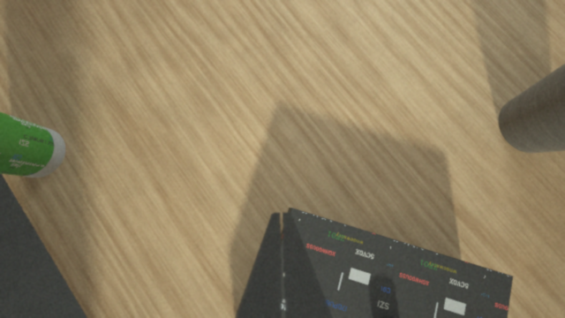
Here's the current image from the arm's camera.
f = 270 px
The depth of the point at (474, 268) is eight inches.
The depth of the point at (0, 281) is forty inches.
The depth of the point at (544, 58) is twelve inches.
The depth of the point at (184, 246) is eleven inches.
